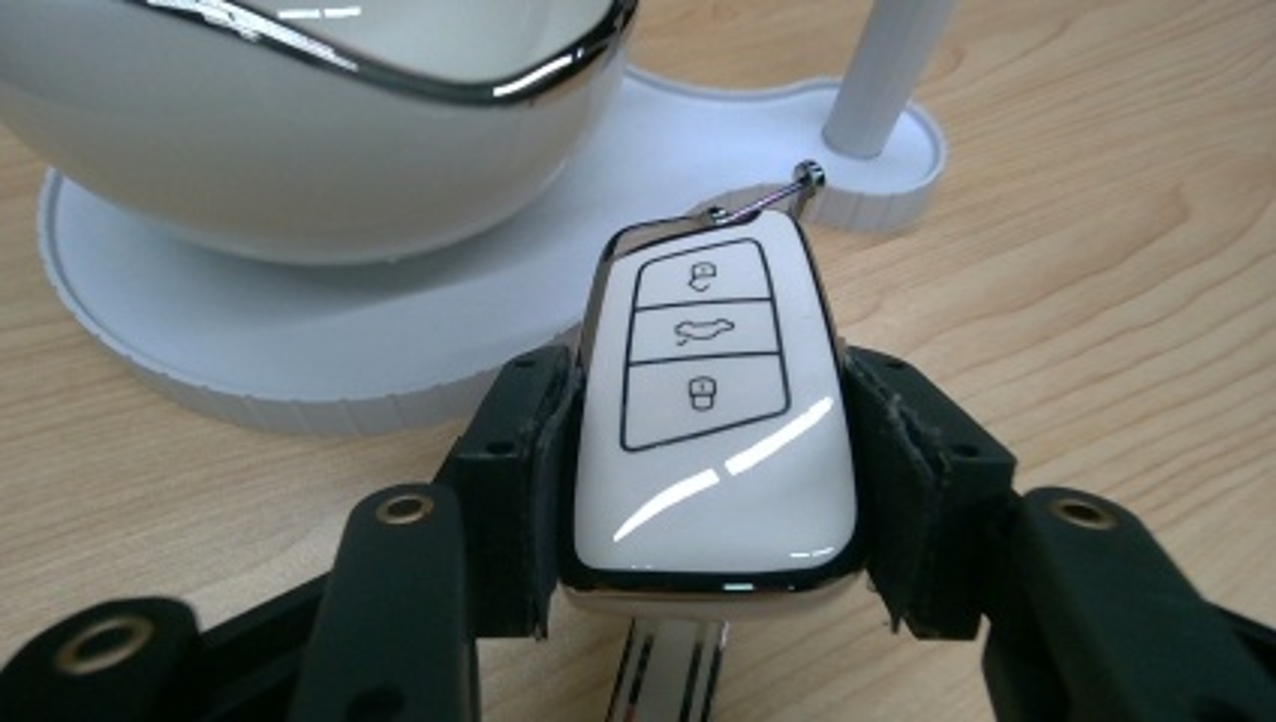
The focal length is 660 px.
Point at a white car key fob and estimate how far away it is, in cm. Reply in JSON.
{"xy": [711, 500], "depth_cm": 8.1}
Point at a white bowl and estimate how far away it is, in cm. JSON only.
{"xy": [335, 133], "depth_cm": 10.5}
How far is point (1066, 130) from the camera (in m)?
0.240
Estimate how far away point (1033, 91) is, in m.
0.254
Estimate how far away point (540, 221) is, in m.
0.179
